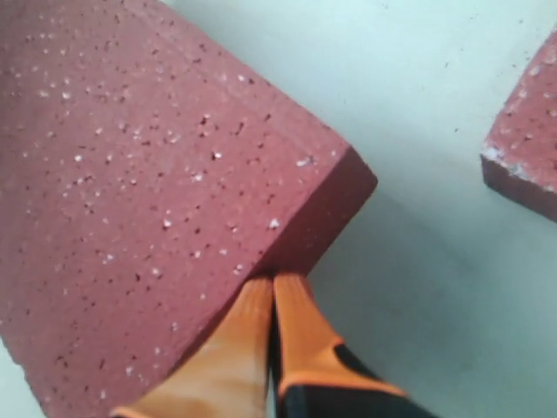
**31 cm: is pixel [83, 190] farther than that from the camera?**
No

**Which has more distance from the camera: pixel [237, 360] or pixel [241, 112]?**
Pixel [241, 112], I'd say.

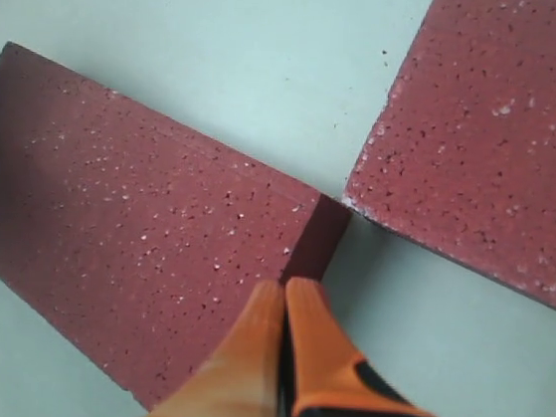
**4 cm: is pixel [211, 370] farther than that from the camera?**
Yes

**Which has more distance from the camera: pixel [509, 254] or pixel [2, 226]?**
Pixel [2, 226], I'd say.

